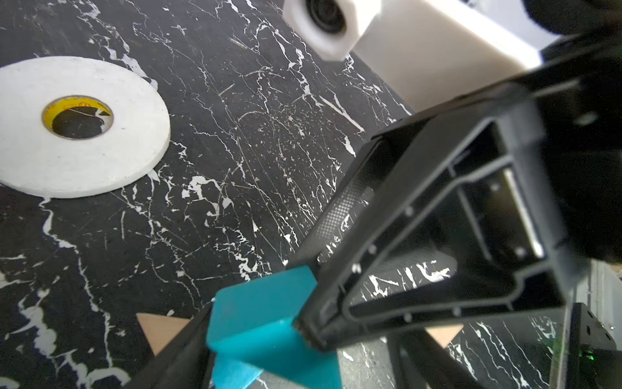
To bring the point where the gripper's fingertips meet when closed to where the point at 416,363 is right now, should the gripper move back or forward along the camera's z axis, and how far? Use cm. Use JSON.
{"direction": "back", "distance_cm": 2.6}

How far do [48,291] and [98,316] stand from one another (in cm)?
3.2

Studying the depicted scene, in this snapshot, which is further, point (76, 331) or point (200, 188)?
point (200, 188)

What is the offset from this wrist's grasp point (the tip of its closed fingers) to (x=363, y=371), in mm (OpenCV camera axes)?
(50, 94, 89)

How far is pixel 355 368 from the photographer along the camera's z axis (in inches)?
7.19

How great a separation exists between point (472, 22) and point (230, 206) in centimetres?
18.7

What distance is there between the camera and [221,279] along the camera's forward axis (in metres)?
0.17

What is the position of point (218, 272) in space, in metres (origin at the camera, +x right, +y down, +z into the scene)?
(-0.068, 0.061, 0.172)

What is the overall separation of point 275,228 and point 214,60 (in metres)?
0.20

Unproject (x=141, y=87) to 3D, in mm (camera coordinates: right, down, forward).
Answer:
(-149, -88, 200)

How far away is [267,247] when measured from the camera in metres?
0.20

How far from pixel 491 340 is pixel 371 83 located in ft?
1.23

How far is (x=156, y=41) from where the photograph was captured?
0.791ft

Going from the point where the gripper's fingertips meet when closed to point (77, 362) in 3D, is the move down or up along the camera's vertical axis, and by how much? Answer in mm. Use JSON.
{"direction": "down", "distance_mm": 43}

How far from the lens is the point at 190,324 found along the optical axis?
0.249 feet

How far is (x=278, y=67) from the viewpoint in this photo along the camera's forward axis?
0.30 m

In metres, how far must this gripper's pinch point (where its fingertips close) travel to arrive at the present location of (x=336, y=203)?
0.05

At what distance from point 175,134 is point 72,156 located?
0.07 m

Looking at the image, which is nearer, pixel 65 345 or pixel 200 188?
pixel 65 345

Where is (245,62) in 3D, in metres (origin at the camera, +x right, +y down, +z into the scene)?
(-0.077, -0.154, 0.282)

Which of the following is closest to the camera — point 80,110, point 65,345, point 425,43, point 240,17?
point 425,43

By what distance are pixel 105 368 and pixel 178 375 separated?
110mm

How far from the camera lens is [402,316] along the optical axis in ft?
0.23

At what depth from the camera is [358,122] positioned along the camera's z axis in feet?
1.06

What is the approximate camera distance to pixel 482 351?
0.24m

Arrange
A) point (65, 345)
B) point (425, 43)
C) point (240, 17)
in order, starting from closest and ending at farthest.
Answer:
point (425, 43) → point (65, 345) → point (240, 17)

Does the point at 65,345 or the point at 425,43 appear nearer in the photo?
the point at 425,43
